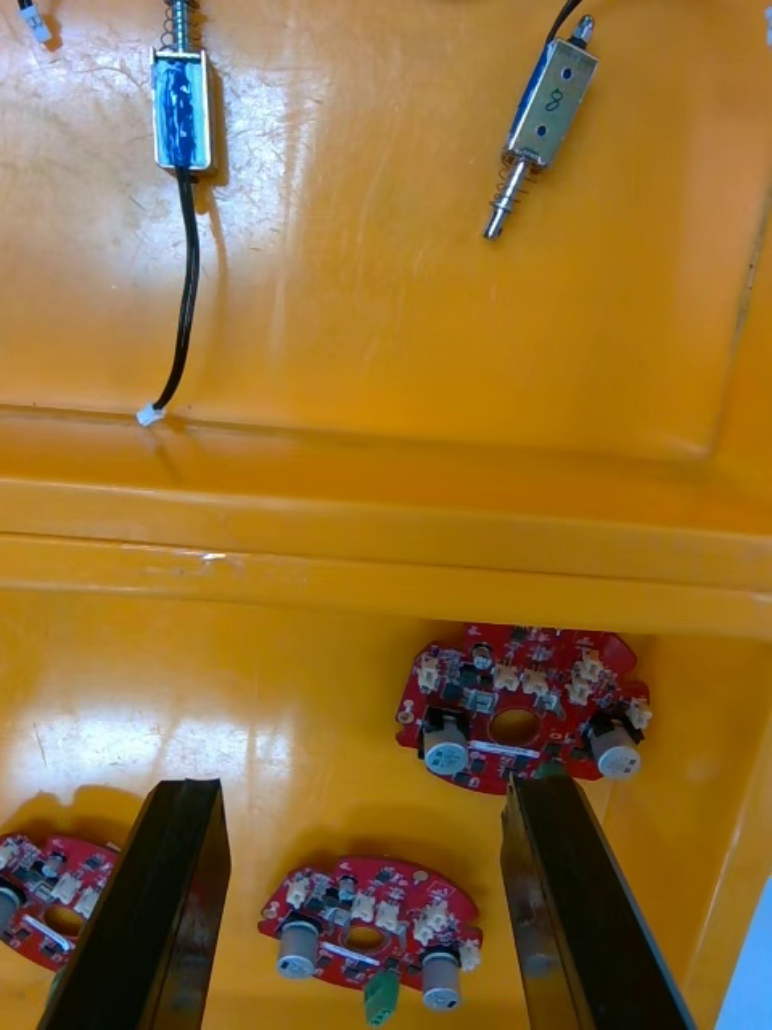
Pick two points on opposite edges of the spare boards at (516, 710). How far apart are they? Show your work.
Physical size ≈ 9.1 cm
Edges: (401, 704), (650, 717)
Apparent size = √((650 - 401)² + (717 - 704)²) = 249 px
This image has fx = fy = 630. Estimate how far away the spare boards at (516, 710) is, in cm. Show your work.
Distance from the camera = focal length · physical size / apparent size = 630 · 9.1 / 249 = 23.0 cm
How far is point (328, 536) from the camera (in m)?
0.159
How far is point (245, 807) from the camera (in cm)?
25.8
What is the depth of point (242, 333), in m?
0.206
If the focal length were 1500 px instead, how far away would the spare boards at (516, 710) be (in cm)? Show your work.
Distance from the camera = focal length · physical size / apparent size = 1500 · 9.1 / 249 = 54.8 cm
